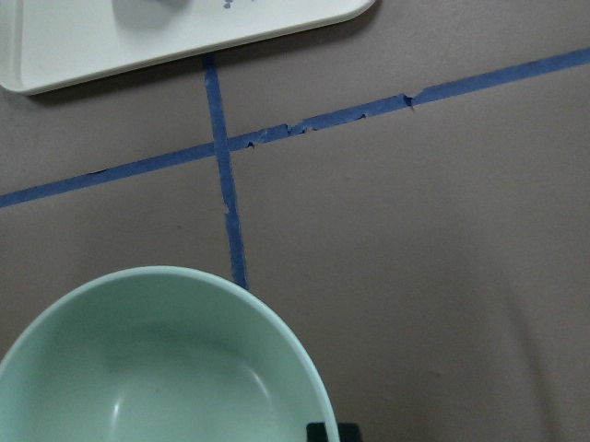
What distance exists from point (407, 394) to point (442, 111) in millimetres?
172

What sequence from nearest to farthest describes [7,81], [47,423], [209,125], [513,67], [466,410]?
[47,423]
[466,410]
[513,67]
[209,125]
[7,81]

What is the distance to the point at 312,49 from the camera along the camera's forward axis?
11.58 inches

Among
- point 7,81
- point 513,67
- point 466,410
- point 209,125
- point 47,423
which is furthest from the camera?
point 7,81

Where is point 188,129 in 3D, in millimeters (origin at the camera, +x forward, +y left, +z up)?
(302, 76, 64)

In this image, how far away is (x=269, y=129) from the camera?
29.0cm

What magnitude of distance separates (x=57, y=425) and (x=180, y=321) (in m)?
0.067

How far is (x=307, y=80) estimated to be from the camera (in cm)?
29.1

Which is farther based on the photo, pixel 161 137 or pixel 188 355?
pixel 161 137

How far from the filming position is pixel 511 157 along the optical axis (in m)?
0.255

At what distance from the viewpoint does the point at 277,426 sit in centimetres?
19.1

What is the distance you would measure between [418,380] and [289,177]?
0.146m

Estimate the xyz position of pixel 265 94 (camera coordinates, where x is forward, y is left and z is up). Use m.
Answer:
(0.295, 0.022, 0.087)

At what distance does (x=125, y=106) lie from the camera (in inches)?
12.46

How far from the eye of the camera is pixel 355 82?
0.283 m

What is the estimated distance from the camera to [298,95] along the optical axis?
290mm

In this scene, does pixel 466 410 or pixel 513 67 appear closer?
pixel 466 410

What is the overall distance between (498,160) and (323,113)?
0.113 m

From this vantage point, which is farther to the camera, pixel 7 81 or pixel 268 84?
pixel 7 81

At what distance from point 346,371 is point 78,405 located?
141 millimetres

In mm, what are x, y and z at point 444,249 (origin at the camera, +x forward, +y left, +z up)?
(253, -88, -18)

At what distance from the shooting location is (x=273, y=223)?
277 millimetres

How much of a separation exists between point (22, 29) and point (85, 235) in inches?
7.48
